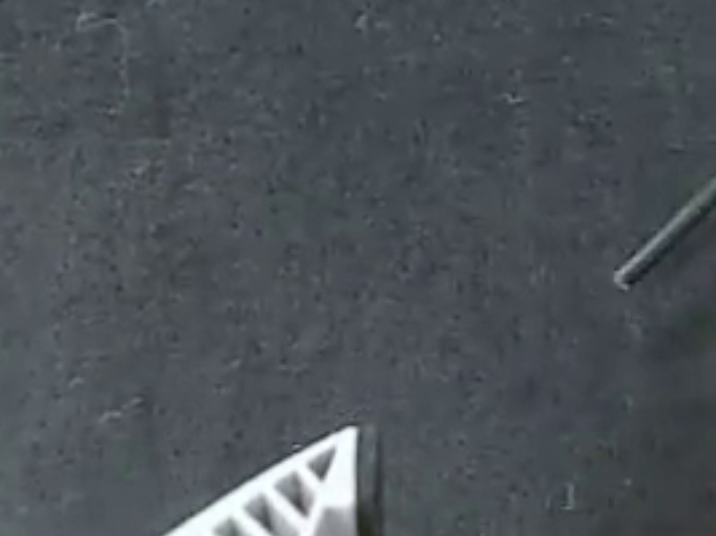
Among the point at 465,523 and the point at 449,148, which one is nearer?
the point at 465,523

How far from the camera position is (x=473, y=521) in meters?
0.200

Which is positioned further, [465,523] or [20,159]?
[20,159]

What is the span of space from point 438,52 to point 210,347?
0.070 meters

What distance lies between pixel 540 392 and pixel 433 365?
0.062ft

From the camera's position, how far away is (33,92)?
0.234 m

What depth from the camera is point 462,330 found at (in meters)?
0.211

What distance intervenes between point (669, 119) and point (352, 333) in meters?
0.071

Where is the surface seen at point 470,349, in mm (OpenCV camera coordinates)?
(19, 14, 210)

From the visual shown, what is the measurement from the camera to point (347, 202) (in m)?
0.221

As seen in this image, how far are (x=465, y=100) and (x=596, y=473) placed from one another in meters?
0.073

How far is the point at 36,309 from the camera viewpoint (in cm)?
21.8

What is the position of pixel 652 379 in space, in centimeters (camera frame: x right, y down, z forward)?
(5.0, 1.9, 20.6)

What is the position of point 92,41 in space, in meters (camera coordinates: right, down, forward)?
(-0.051, -0.043, 0.237)

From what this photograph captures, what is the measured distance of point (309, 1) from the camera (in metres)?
0.237

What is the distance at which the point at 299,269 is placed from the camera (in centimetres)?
21.7

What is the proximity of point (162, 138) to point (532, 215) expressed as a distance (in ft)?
0.229

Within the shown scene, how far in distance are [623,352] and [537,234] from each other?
0.086 feet

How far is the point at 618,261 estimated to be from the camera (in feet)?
0.701

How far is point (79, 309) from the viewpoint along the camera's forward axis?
0.217 metres

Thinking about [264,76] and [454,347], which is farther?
[264,76]
